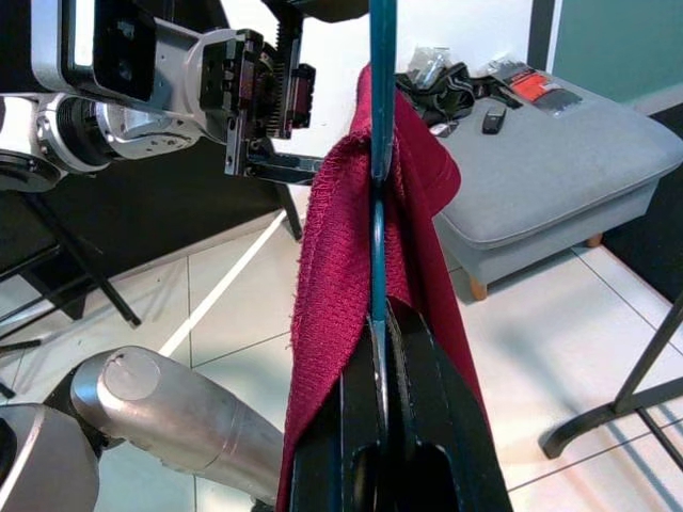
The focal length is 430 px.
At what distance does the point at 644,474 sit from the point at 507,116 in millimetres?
795

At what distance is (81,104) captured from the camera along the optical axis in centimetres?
31.7

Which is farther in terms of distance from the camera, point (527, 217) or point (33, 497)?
point (527, 217)

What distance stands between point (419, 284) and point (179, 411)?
38.0 cm

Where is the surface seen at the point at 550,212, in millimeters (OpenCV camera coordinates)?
(420, -74, 865)

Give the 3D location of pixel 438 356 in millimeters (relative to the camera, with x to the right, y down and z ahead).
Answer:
(18, 20, 81)

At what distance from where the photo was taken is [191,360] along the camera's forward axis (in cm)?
118.8

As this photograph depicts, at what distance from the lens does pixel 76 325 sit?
1.369 m

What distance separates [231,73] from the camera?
0.229m

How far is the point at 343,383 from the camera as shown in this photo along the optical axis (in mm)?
71

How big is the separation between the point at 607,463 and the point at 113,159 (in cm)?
96.4

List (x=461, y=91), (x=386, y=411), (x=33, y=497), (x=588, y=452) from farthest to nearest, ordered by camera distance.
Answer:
(x=461, y=91) → (x=588, y=452) → (x=33, y=497) → (x=386, y=411)

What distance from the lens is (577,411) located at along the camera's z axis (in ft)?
2.872

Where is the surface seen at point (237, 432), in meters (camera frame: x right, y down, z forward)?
(-0.111, 0.193, 0.448)

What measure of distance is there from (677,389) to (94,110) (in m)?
0.956

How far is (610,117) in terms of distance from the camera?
958 mm

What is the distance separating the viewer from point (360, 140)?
0.099 metres

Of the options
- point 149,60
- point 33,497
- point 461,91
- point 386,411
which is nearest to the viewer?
point 386,411

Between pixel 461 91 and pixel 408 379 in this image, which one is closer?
pixel 408 379

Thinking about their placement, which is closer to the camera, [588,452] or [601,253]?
[588,452]

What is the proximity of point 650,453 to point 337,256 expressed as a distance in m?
1.002

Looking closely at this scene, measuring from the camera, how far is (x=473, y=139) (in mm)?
1007

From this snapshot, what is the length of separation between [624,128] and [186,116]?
0.993 m
